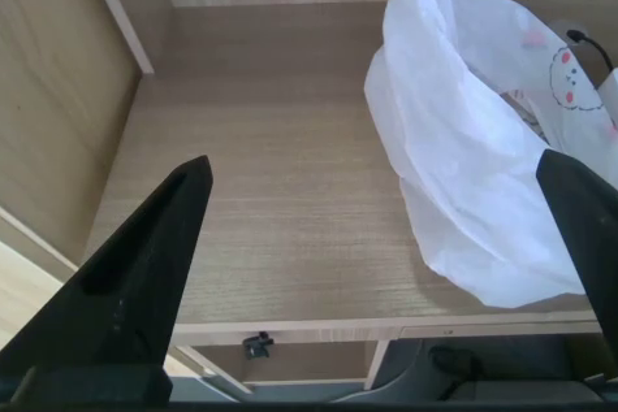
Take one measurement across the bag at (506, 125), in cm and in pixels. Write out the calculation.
Physical size: about 22.8 cm
Endpoints: (392, 166), (598, 93)
Size in pixels = sqrt((598 - 392)^2 + (166 - 93)^2) = 219 px
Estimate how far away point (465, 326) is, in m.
0.426
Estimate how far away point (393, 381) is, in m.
1.018
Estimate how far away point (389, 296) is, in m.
0.395
